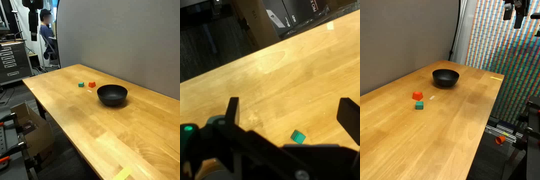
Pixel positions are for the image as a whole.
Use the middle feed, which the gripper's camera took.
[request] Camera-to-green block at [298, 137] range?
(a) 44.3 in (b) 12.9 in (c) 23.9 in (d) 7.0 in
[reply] c
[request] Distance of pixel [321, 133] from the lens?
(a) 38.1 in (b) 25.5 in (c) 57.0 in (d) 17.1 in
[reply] b
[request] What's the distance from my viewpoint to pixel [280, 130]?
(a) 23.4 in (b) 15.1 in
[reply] a
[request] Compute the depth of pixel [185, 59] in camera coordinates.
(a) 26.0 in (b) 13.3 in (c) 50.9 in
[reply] c
